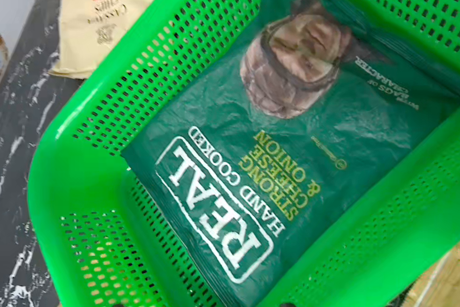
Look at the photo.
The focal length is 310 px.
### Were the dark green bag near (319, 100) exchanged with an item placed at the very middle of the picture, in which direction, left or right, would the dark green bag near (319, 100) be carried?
left

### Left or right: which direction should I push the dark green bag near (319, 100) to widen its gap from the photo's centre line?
right

